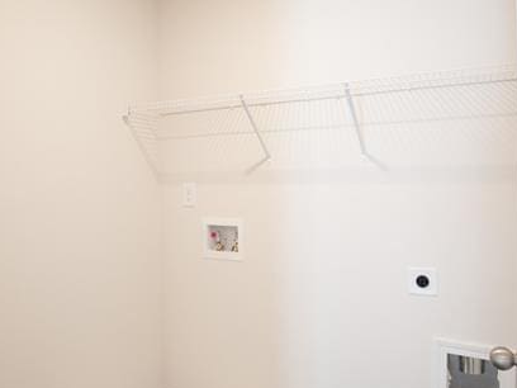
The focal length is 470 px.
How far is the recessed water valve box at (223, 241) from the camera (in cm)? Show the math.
Opposite edges: (223, 218), (223, 259)
Physical span ≈ 22.4 cm
Apparent span = 259 - 218 = 41 px
Depth = focal length · physical span / apparent span = 470 · 22.4 / 41 = 256.8 cm
